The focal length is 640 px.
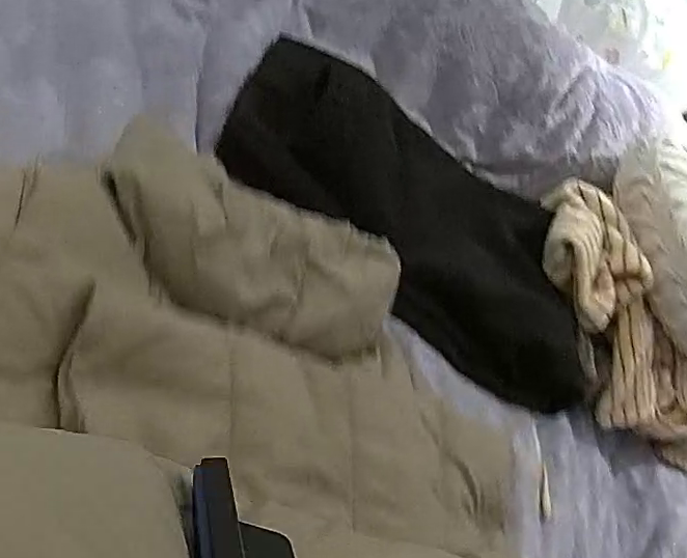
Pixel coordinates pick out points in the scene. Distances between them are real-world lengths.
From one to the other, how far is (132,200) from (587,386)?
586 mm

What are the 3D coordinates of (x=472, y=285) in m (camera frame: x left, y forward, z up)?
(-0.129, 0.624, -0.006)

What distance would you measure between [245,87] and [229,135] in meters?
0.10

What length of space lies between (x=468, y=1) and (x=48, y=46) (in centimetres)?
58.7

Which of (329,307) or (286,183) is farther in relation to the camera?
(286,183)

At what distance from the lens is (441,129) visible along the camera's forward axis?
34.73 inches

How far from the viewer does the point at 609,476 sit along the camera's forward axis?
734mm

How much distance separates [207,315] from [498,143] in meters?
0.63

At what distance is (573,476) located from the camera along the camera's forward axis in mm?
674

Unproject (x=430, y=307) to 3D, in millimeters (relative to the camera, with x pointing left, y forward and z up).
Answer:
(-84, 610, -26)

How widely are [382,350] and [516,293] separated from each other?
0.21 meters

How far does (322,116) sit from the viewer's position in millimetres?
560

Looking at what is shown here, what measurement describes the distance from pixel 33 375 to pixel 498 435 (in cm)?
41.5

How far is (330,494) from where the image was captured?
1.258 feet

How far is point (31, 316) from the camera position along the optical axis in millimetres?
289

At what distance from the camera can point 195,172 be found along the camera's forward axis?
0.41 m

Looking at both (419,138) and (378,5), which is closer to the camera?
(419,138)

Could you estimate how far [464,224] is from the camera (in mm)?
679

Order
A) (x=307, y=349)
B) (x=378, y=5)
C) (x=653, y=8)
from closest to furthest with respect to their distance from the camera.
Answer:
1. (x=307, y=349)
2. (x=378, y=5)
3. (x=653, y=8)

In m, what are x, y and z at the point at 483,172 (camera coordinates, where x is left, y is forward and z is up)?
(-0.208, 0.914, 0.153)

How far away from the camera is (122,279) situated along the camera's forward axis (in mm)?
357

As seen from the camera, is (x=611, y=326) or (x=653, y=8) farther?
(x=653, y=8)

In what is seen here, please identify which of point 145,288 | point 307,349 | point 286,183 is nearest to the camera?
point 145,288
